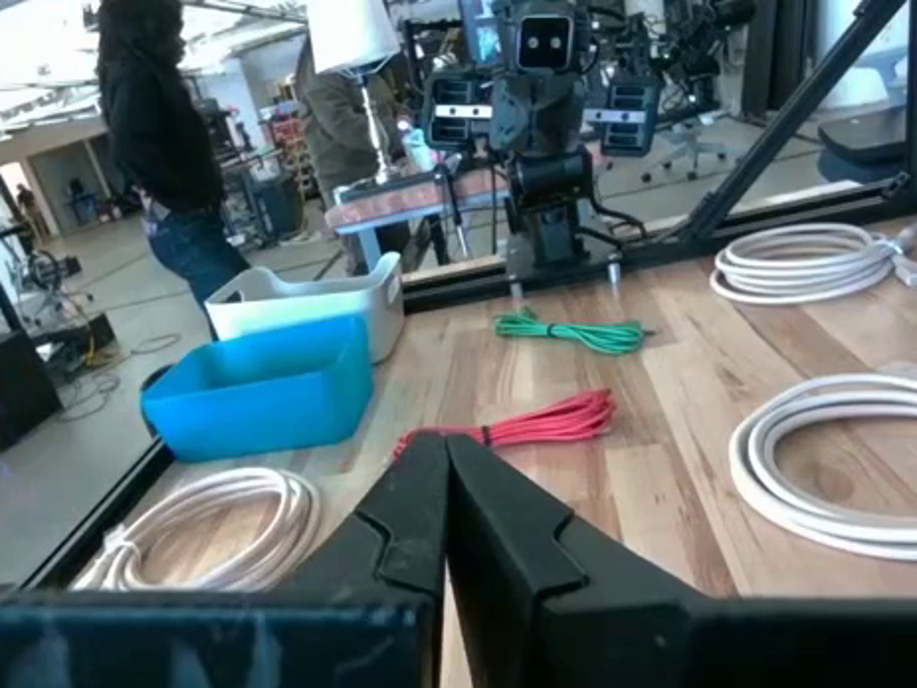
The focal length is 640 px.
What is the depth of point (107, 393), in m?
3.663
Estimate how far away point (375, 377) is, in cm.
64.1
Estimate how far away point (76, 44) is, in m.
4.451
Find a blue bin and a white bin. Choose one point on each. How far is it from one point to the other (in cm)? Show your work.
Blue bin: pixel (268, 393), depth ≈ 51.7 cm
White bin: pixel (280, 304), depth ≈ 65.5 cm
Gap in the image plane ≈ 8.5 cm
Depth gap = 65.5 − 51.7 = 13.8 cm
Straight-line distance = √(gap in the image plane² + depth gap²) = √(8.5² + 13.8²) = 16.2 cm
